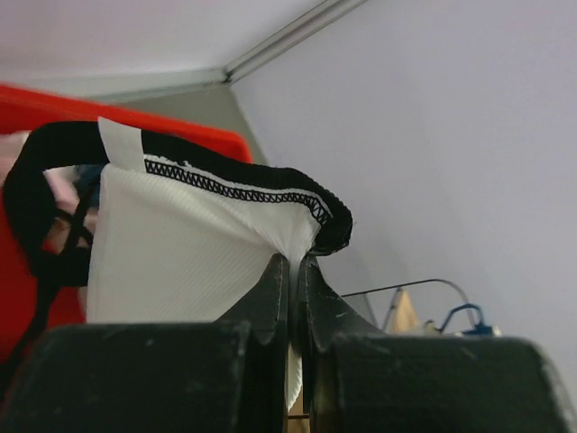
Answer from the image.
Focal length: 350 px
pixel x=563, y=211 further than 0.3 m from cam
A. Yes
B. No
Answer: A
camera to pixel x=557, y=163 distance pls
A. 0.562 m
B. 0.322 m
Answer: A
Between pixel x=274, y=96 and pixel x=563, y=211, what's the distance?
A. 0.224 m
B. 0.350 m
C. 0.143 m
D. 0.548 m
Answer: D
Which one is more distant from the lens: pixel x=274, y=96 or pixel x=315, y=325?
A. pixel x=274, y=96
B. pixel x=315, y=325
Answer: A
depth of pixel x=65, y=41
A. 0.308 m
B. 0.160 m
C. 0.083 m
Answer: A
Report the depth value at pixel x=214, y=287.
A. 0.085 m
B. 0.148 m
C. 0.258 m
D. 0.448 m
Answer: B
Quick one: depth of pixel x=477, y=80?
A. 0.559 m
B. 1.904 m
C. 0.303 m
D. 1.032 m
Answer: A
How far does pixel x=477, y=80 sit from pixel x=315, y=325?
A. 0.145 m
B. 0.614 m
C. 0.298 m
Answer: B
